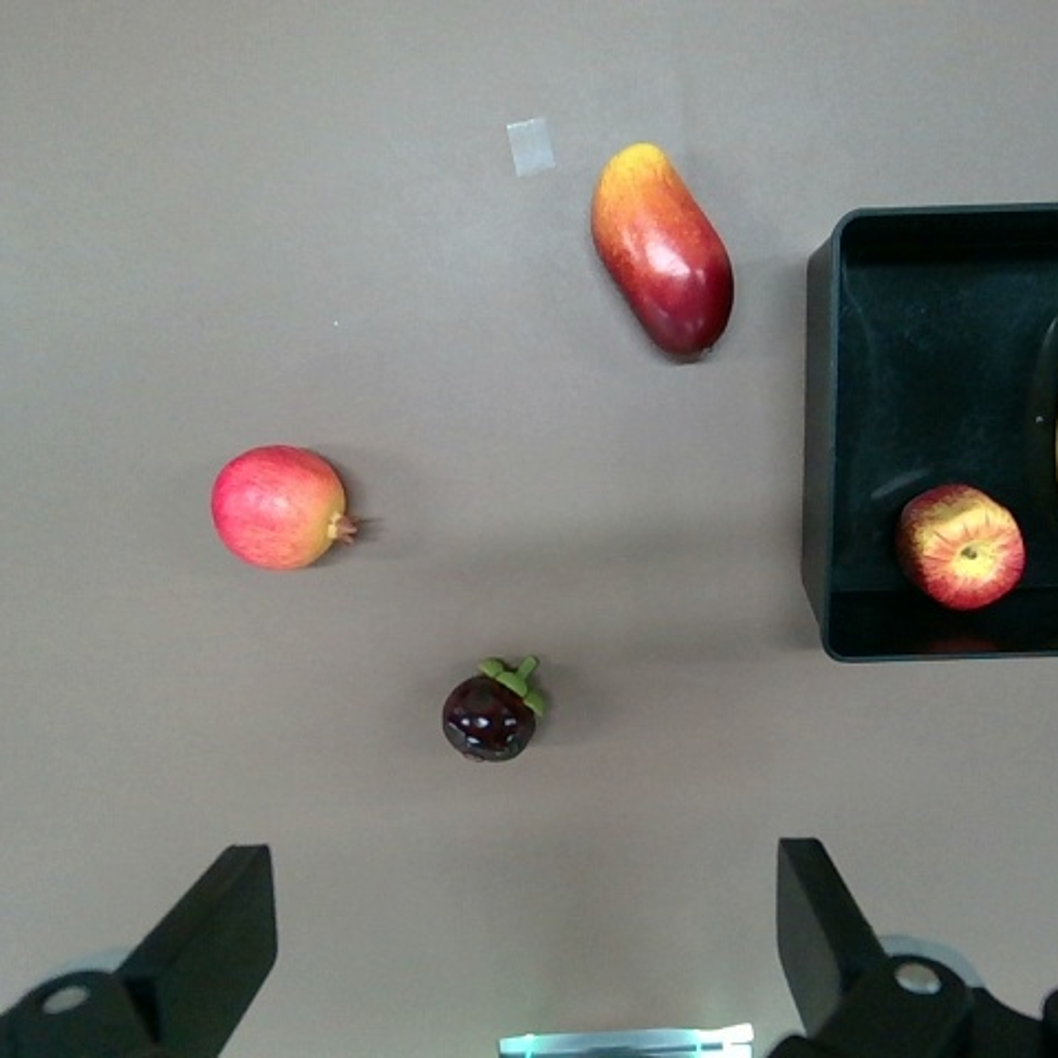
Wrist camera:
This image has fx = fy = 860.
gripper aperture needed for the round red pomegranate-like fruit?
7.8 centimeters

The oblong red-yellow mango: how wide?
6.3 centimeters

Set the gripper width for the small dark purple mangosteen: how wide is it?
6.4 centimeters

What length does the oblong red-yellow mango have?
11.6 centimeters

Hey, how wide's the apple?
7.7 centimeters

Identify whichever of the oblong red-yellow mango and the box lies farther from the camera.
the box

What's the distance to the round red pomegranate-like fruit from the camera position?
50.2 centimeters

